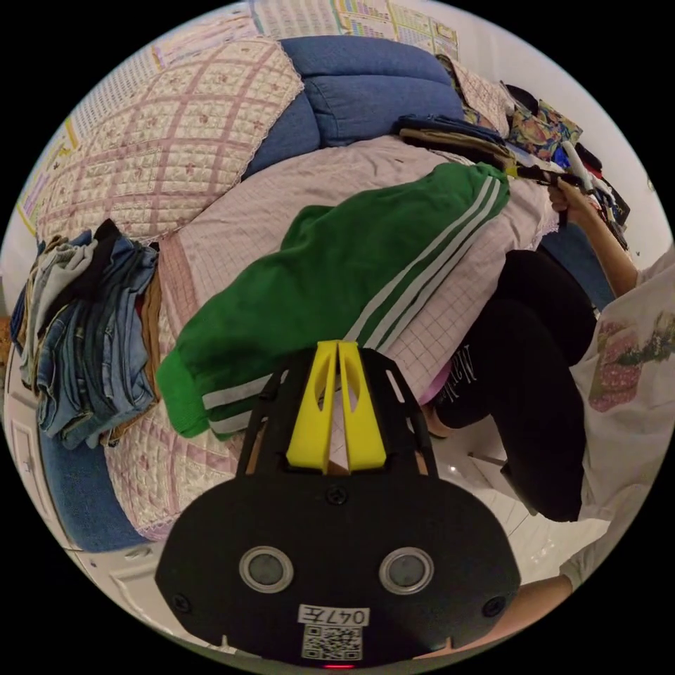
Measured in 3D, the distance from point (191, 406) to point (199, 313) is 9.3 inches.
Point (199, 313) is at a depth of 17.0 inches.
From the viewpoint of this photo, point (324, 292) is 19.6 inches away.
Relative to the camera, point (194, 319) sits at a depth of 16.6 inches.
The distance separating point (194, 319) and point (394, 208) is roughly 28.8 inches.
